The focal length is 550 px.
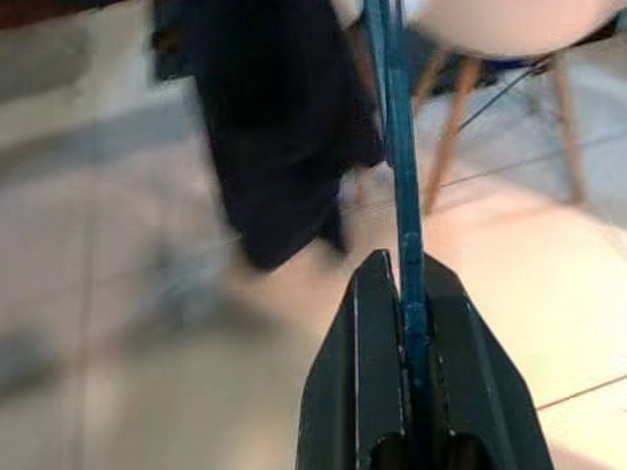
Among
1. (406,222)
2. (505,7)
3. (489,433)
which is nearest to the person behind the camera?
(489,433)

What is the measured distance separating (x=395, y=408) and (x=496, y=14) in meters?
0.90

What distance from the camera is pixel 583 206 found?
1121 mm

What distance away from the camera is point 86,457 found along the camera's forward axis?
977mm

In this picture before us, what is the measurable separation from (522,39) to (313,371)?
3.024ft

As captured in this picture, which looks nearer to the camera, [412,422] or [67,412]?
[412,422]

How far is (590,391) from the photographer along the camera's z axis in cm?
89.9

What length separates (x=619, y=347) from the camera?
0.93 metres

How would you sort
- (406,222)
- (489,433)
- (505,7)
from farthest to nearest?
1. (505,7)
2. (406,222)
3. (489,433)

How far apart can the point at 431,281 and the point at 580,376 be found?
0.97 metres

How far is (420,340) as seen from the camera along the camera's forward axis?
0.258ft

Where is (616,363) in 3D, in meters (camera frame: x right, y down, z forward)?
(0.532, 0.225, 0.917)

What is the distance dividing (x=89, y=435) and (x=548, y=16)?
1062 millimetres

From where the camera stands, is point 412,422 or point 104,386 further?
point 104,386

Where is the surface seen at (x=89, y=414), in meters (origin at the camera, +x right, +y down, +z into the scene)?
(-0.402, 0.322, 1.025)

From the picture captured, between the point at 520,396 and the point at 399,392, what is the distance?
1.6 centimetres

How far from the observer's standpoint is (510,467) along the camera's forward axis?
64mm

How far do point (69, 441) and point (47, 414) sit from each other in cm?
7.4

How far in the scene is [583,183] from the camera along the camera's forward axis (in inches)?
43.38

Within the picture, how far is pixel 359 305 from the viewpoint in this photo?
0.287 feet

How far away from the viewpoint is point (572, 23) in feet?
2.73

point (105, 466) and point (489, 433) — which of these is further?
point (105, 466)

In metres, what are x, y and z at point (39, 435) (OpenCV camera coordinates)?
(-0.482, 0.353, 1.013)
